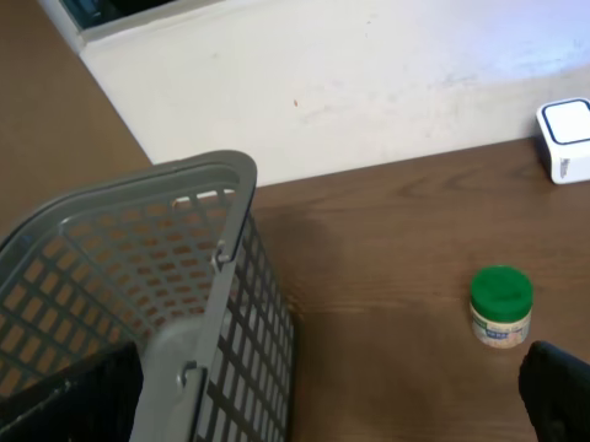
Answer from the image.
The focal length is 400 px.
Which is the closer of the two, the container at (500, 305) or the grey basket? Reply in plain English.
The container is closer to the camera.
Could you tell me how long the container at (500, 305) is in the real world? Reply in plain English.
That's around 99 mm.
